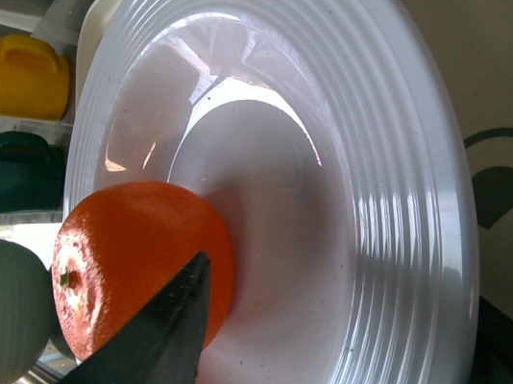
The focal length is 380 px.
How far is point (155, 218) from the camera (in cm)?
13.2
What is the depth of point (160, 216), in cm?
13.4
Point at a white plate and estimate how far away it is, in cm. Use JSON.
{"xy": [263, 79], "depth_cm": 14.2}
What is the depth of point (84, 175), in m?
0.213
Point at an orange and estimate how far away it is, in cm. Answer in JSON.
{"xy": [131, 234], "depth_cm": 12.7}
